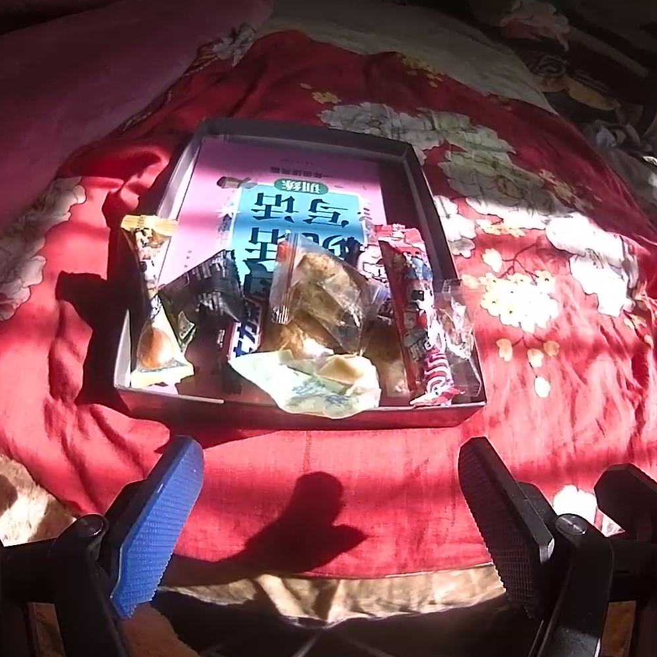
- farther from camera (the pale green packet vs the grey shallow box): The grey shallow box
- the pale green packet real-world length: 7.6 cm
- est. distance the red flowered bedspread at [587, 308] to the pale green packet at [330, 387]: 29.6 cm
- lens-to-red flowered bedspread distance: 36.0 cm
